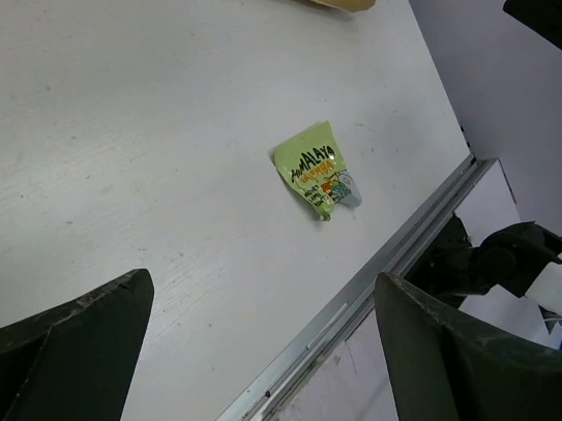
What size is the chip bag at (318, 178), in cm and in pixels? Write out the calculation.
True size ≈ 8.8 cm
Edge pixels: (297, 134), (333, 208)
Apparent size = √((333 − 297)² + (208 − 134)²) = 82 px
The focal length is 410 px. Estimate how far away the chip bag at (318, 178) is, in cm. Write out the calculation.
Distance from the camera = focal length × true size / apparent size = 410 × 8.8 / 82 = 44.0 cm
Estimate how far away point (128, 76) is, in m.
0.33
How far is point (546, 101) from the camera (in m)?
0.61
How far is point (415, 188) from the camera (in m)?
0.56
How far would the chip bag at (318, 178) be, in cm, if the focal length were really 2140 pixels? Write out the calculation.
Distance from the camera = focal length × true size / apparent size = 2140 × 8.8 / 82 = 229.7 cm
